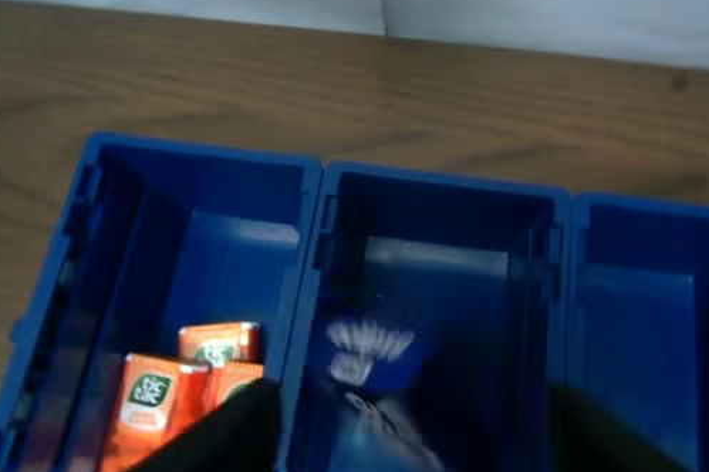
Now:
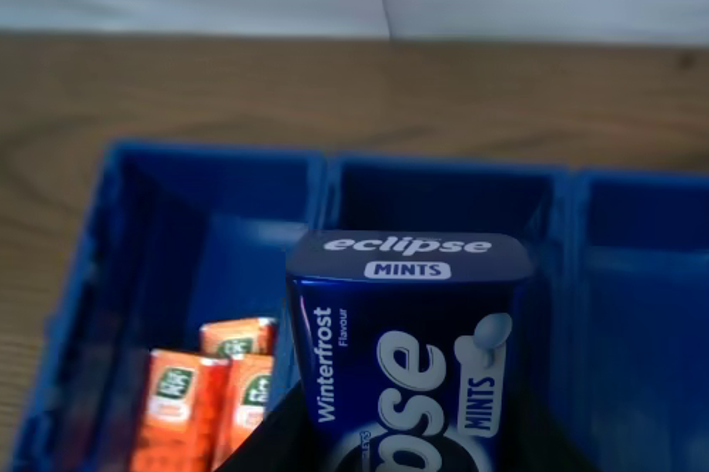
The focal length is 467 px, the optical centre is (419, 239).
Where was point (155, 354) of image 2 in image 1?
[130, 359]
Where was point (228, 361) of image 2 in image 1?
[208, 368]
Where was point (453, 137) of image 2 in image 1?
[447, 144]
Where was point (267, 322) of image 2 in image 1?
[250, 326]
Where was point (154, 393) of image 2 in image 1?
[128, 399]
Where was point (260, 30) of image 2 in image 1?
[251, 19]
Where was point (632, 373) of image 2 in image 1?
[614, 391]
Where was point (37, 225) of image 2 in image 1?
[1, 211]
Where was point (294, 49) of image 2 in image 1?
[287, 41]
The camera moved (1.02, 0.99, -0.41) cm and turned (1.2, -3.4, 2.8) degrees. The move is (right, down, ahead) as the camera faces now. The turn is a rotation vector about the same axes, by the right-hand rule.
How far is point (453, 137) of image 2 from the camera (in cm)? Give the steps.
Same point in image 1: (447, 144)
Lens distortion: small
Corrected for the turn = (447, 144) rotated by (-1.2, 3.4, -2.8) degrees = (470, 152)
Shift in x = 470 - 453 = 17 px
Pixels from centre = 470 - 419 = 51 px
Depth = (focal length × move right - pixels from centre × move ahead) / shift = (467 × 1.02 - 51 × (-0.41)) / 17 = (476.34 - (-20.91)) / 17 = 497.25 / 17 = 29.2 cm
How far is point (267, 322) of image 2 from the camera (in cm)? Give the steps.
Same point in image 1: (250, 326)
Lens distortion: small
Corrected for the turn = (250, 326) rotated by (-1.2, 3.4, -2.8) degrees = (285, 342)
Shift in y = 342 - 322 = 20 px
Pixels from centre = 342 - 239 = 103 px
Depth = (focal length × move down - pixels from centre × move ahead) / shift = (467 × 0.99 - 103 × (-0.41)) / 20 = (462.33 - (-42.23)) / 20 = 504.56 / 20 = 25.2 cm
